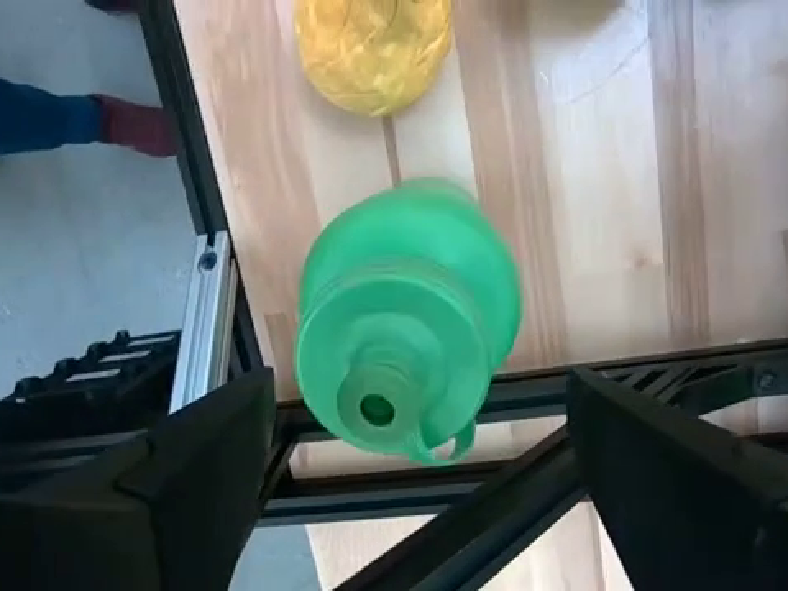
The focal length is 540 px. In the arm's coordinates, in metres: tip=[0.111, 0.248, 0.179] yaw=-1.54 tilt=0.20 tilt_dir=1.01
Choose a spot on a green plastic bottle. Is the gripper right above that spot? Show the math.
Green plastic bottle: at (409, 320)
Spot straight below the gripper: (423, 390)
Offset right in the picture ≈ -0.005 m
Offset up in the picture ≈ 0.011 m
Picture right, in the arm's axes = (cos(yaw), sin(yaw)) = (cos(-1.54), sin(-1.54)) = (0.031, -1.000)
Picture up, in the arm's axes = (-sin(yaw), cos(yaw)) = (1.000, 0.031)
Move = offset right × picture right + offset up × picture up = -0.005 × (0.031, -1.000) + 0.011 × (1.000, 0.031) = (0.011, 0.005) m
Goal = tip + move = (0.111, 0.248) + (0.011, 0.005) = (0.122, 0.253) m
Length of the move = √(0.011² + 0.005²) = 0.012 m
Lined up (within 0.02 m)? 0.012 < 0.02, so yes
